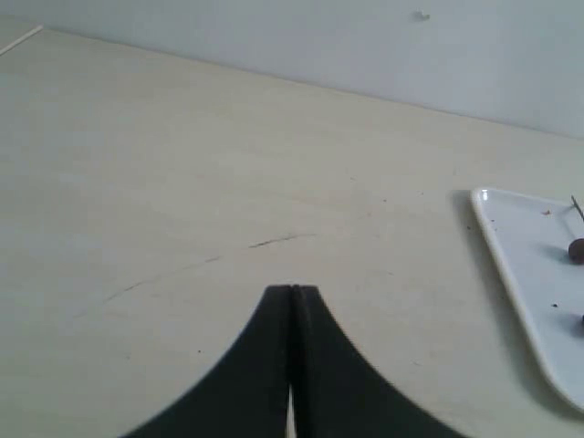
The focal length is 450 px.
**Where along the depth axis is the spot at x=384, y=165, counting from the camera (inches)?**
21.6 in.

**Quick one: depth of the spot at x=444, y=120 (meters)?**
0.687 m.

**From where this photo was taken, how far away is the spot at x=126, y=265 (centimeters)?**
35.4 cm.

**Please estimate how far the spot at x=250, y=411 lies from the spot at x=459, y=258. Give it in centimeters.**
40.7 cm.

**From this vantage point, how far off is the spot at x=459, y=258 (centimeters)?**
43.4 cm.

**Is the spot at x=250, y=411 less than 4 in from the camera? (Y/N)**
Y.

